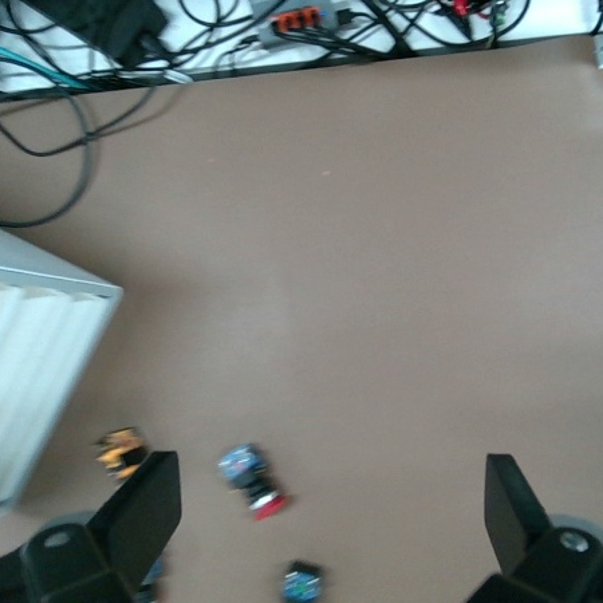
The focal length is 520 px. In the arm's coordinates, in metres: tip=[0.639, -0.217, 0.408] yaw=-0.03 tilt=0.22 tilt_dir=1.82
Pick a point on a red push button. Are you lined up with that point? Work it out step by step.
Red push button: at (253, 479)
Going straight down, the gripper lands at: (380, 389)
Gap right in the picture ≈ -0.136 m
Gap up in the picture ≈ -0.091 m
Picture right, in the arm's axes = (cos(yaw), sin(yaw)) = (cos(-0.03), sin(-0.03)) = (1.000, -0.030)
Picture up, in the arm's axes = (-sin(yaw), cos(yaw)) = (0.030, 1.000)
Move = gap right × picture right + gap up × picture up = -0.136 × (1.000, -0.030) + (-0.091) × (0.030, 1.000) = (-0.139, -0.087) m
Target = tip + move = (0.639, -0.217) + (-0.139, -0.087) = (0.500, -0.304) m
Distance to move = √((-0.139)² + (-0.087)²) = 0.164 m
Lined up (within 0.02 m)? 0.164 ≥ 0.02, so no
